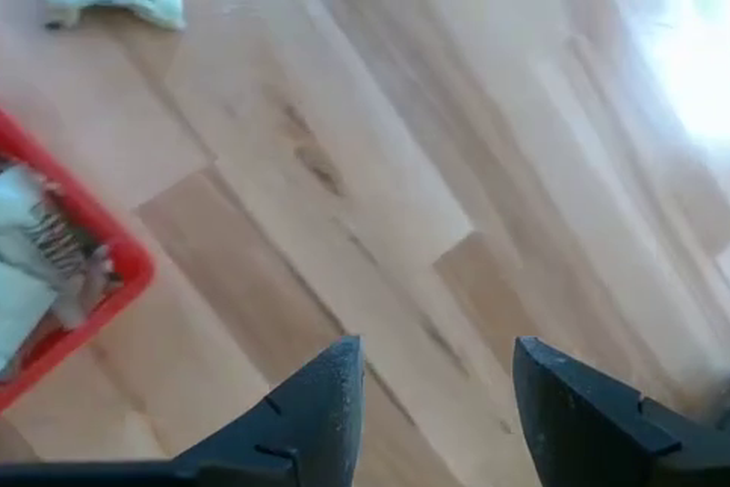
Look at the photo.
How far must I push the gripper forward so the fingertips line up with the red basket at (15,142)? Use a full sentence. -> For the fingertips to be even with the red basket at (15,142), the arm must advance 6.5 cm.
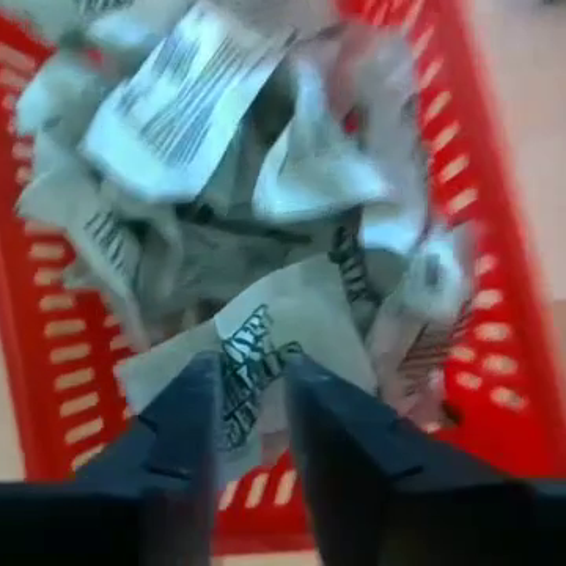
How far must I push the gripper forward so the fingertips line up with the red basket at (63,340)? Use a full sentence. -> For the fingertips to be even with the red basket at (63,340), the arm must advance 2.6 cm.
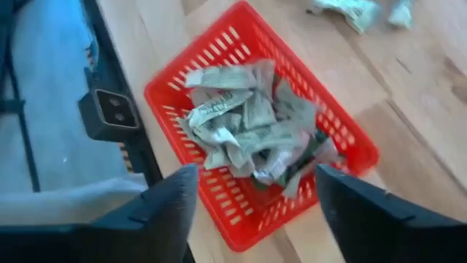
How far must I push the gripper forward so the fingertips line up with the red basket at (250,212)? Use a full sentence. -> For the fingertips to be even with the red basket at (250,212), the arm must advance 6.9 cm.
